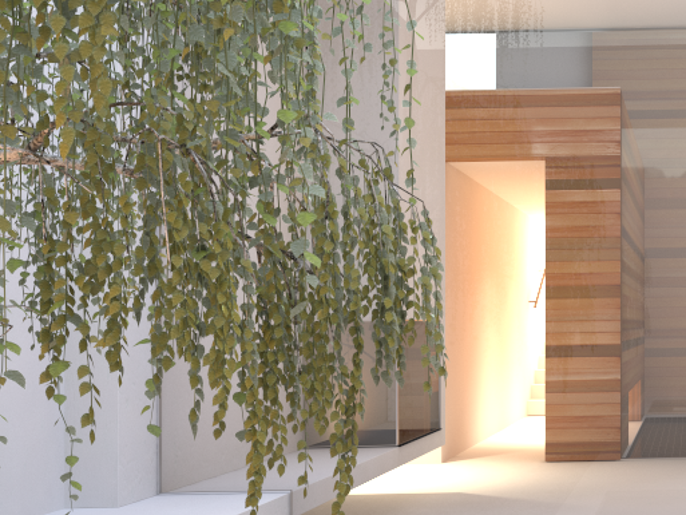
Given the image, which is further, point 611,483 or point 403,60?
point 403,60

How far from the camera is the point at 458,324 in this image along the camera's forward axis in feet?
14.1

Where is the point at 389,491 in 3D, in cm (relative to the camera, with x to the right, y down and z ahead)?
(18, 88, 433)

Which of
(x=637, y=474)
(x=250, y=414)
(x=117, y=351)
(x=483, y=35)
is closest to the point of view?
(x=117, y=351)

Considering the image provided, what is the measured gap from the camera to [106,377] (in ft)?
14.3

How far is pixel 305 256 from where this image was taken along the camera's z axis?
5.90 ft

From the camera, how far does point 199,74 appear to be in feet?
9.14

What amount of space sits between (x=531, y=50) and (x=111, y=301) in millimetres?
2673

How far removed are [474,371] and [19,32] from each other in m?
2.64

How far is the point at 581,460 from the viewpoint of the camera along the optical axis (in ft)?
13.5

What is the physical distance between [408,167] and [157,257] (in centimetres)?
245

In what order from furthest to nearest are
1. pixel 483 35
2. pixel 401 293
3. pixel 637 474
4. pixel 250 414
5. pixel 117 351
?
pixel 483 35 > pixel 637 474 > pixel 401 293 > pixel 250 414 > pixel 117 351

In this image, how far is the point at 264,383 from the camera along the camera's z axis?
2.29 m

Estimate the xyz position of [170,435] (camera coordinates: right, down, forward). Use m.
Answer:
(-0.60, 0.67, 4.58)

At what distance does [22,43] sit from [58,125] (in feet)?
1.18

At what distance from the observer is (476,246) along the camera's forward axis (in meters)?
4.28

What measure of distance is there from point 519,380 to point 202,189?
247cm

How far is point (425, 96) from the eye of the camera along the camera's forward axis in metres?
4.38

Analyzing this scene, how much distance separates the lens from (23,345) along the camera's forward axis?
4.17 m

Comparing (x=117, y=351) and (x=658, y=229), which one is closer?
(x=117, y=351)

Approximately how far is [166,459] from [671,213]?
6.88 ft

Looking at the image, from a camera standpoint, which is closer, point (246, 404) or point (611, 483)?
point (246, 404)

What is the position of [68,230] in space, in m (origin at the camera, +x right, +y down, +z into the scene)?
(-0.40, -0.04, 1.97)
